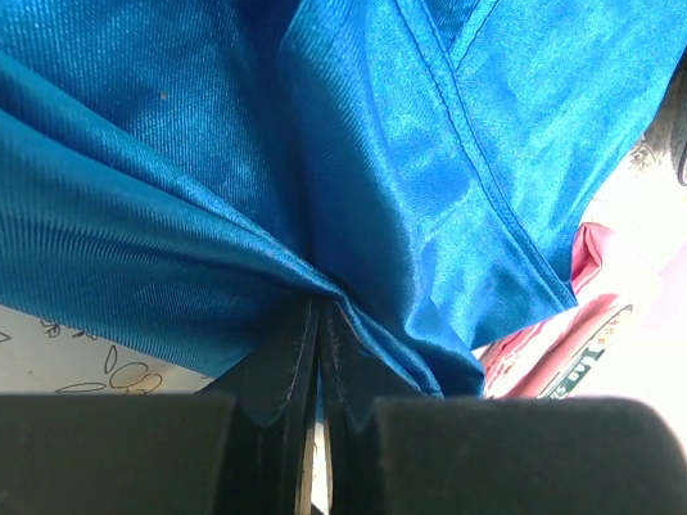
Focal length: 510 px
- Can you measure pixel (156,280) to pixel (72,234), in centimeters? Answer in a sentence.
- The real-world distance between pixel (156,280) and pixel (72,234) is approximately 2.3 centimeters.
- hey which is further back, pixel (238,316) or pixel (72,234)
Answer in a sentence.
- For pixel (238,316) versus pixel (72,234), the deeper object is pixel (238,316).
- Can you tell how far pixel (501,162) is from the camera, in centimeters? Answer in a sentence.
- Along the camera's viewing axis, pixel (501,162) is 17.9 centimeters out.
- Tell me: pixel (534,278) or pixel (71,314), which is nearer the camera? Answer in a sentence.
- Of the two, pixel (534,278) and pixel (71,314), the one nearest the camera is pixel (71,314).
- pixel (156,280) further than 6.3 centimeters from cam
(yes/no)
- yes
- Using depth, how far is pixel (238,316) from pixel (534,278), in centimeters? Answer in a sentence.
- Pixel (238,316) and pixel (534,278) sit about 15.7 centimeters from each other.
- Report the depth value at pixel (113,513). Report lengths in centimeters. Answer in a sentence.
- From the lens, pixel (113,513) is about 2.8 centimeters away.
